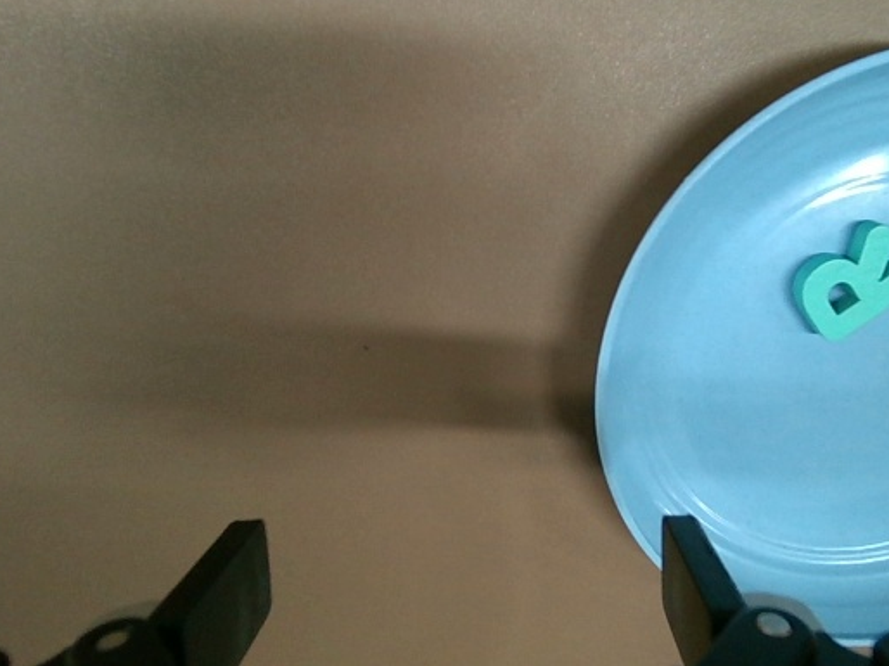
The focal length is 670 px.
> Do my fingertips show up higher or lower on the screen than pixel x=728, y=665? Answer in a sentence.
In the image, the fingertips appear higher than pixel x=728, y=665.
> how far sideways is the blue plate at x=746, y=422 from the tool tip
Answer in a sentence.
The lateral shift required before the jaws line up with the blue plate at x=746, y=422 is 9.0 cm to the right.
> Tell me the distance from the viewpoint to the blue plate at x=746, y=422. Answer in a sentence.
In camera coordinates, the blue plate at x=746, y=422 has a depth of 22.3 cm.
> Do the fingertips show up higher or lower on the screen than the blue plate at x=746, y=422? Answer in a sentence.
The fingertips are lower in the picture.
